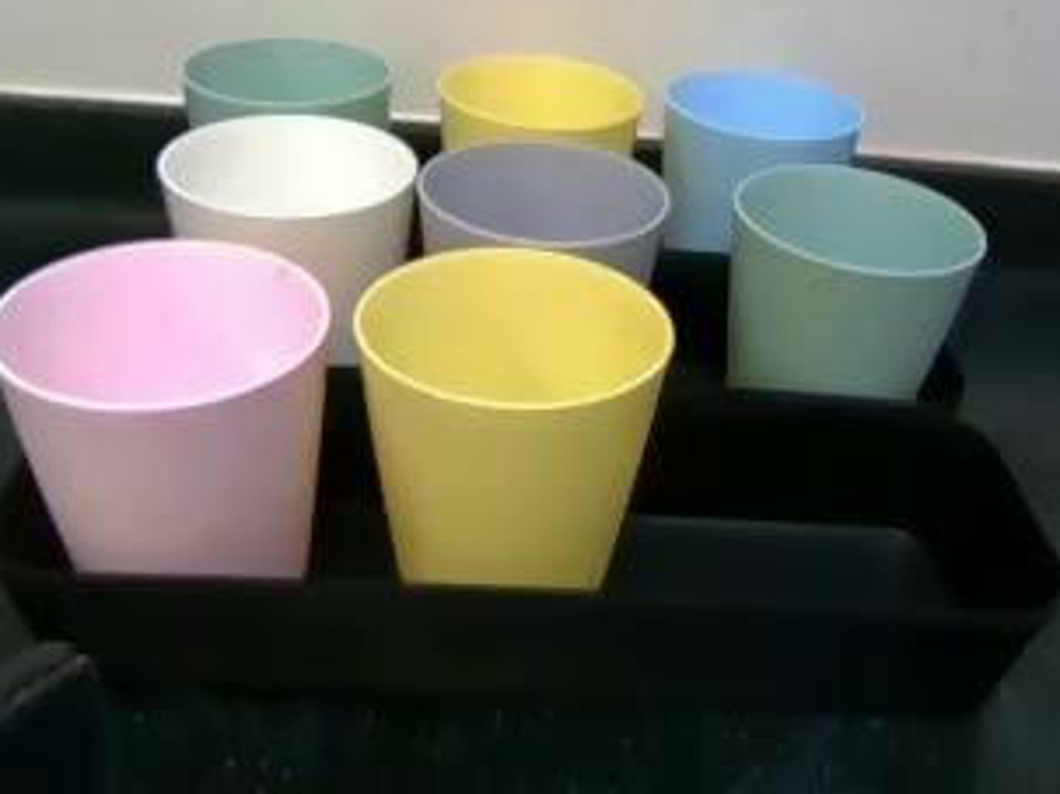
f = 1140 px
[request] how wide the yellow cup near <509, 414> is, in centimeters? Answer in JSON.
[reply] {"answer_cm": 6.4}
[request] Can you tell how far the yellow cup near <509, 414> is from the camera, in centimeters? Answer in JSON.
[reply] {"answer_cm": 23.8}
